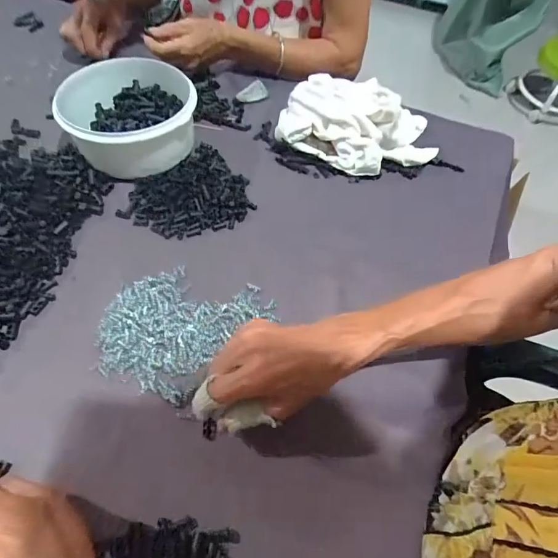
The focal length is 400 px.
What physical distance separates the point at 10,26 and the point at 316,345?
0.833m

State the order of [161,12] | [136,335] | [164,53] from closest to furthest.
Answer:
1. [136,335]
2. [164,53]
3. [161,12]

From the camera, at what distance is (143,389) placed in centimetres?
36.0

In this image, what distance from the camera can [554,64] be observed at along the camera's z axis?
4.737 ft

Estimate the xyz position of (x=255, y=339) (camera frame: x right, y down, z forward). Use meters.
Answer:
(-0.018, 0.046, 0.309)

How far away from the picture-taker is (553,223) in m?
1.561

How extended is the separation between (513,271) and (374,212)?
0.203 meters

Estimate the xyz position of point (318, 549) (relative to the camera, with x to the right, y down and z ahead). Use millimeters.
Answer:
(30, 206, 306)

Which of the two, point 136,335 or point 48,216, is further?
point 48,216

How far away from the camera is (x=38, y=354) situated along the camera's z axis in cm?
39.0

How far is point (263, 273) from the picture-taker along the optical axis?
1.474 feet

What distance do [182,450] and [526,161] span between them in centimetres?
168.6

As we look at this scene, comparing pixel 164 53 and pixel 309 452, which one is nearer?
pixel 309 452

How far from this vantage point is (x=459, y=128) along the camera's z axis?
0.579m

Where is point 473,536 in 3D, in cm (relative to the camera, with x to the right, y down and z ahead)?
(13.5, 17.9, 27.9)

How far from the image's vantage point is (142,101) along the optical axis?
0.513m

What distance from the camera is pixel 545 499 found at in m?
0.241

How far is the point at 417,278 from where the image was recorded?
1.518 ft

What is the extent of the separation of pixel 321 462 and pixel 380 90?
1.504 feet

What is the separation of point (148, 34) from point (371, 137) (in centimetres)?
35.9

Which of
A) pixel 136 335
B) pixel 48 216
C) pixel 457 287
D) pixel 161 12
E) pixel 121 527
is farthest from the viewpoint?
pixel 161 12

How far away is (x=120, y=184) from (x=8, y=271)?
165mm

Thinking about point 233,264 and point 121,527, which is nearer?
point 121,527
